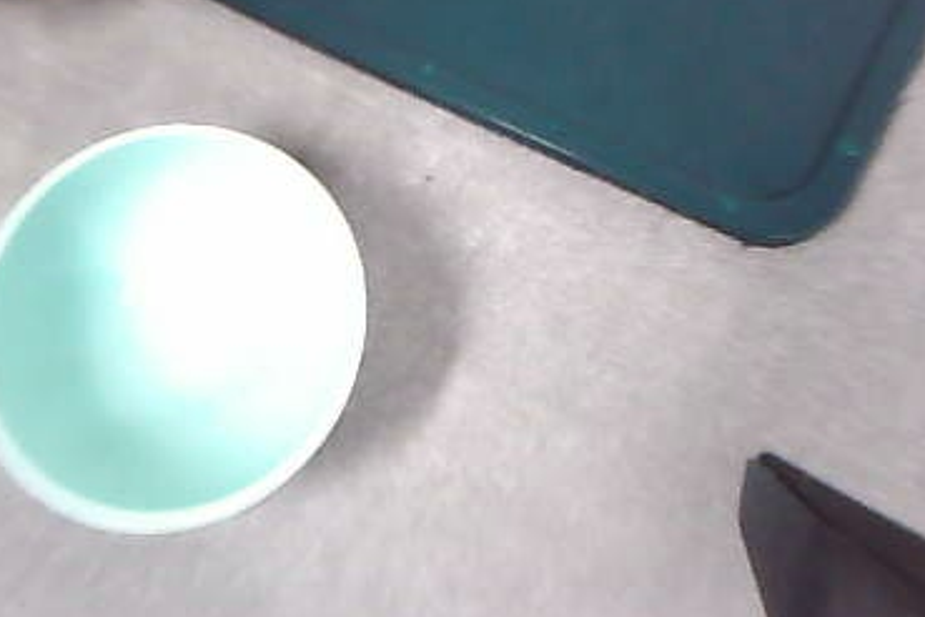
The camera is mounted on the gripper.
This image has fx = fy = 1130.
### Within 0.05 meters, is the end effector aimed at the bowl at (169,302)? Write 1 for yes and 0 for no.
0

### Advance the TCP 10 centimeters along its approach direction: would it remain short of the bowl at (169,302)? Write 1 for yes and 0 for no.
1

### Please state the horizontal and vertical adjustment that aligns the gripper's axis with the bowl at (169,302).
left by 0.054 meters / down by 0.092 meters

